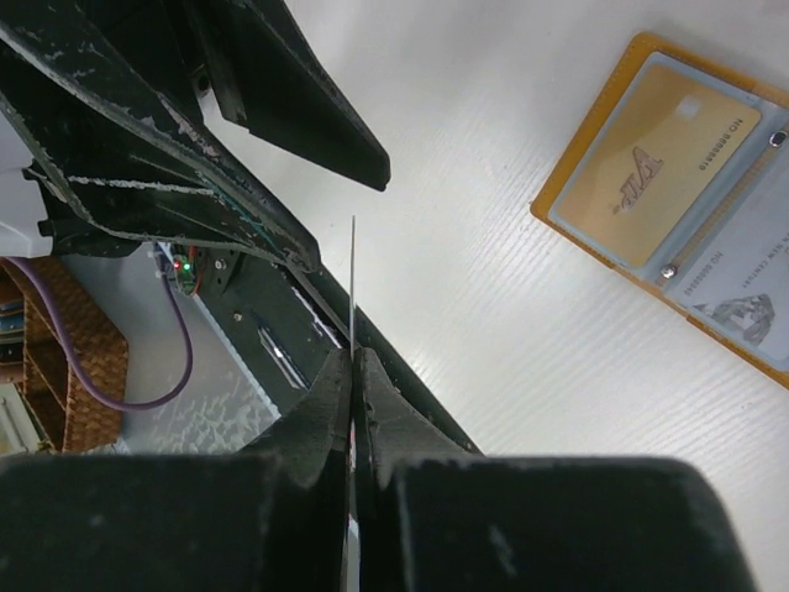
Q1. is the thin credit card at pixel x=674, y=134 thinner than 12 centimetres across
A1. yes

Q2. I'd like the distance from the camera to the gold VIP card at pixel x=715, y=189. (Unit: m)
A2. Around 0.25 metres.

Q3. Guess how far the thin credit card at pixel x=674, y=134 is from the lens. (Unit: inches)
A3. It's 10 inches away.

